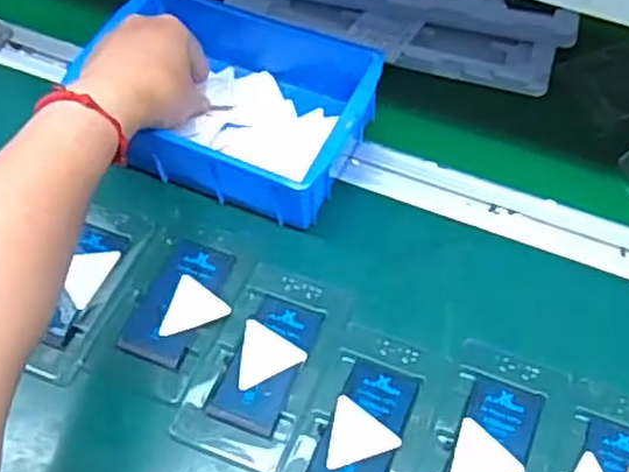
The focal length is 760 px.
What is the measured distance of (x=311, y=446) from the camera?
18.15 inches

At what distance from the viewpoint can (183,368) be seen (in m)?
0.497

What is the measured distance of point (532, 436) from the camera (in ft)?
1.489

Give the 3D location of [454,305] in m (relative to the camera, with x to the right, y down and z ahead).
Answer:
(0.094, 0.047, 0.507)

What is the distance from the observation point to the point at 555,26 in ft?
1.999

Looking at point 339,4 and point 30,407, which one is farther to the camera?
point 339,4

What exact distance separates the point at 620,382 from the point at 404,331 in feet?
0.461

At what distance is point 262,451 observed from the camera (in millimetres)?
468

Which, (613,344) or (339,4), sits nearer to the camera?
(613,344)

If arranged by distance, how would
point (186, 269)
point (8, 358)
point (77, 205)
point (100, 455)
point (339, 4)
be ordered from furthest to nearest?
point (339, 4), point (186, 269), point (100, 455), point (77, 205), point (8, 358)

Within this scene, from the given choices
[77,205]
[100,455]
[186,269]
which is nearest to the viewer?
[77,205]

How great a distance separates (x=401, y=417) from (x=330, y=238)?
13.9cm

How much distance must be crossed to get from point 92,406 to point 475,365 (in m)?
0.243

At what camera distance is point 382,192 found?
0.568 m

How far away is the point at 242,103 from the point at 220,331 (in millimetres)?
189

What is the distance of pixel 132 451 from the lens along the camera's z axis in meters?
0.479

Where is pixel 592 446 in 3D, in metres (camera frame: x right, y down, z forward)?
(0.169, 0.128, 0.450)

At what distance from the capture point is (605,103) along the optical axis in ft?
1.905

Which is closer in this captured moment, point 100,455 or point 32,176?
point 32,176

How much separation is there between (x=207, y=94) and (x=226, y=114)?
0.084 feet

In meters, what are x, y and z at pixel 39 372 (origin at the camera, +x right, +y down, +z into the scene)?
(-0.173, 0.086, 0.499)

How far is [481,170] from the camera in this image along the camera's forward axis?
675 mm

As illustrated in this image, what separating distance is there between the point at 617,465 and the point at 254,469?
0.714 feet
